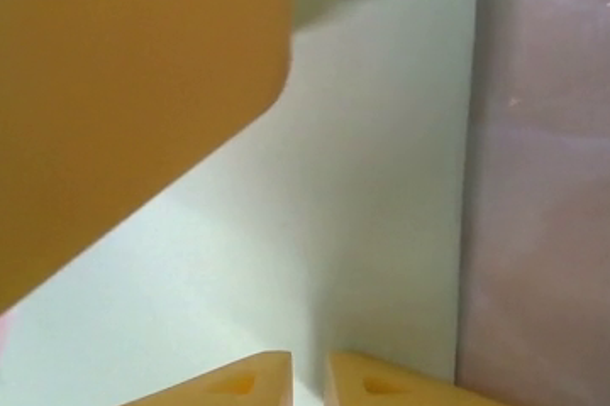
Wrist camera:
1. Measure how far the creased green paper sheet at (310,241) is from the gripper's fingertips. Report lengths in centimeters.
Around 2.0 cm, I'd say.
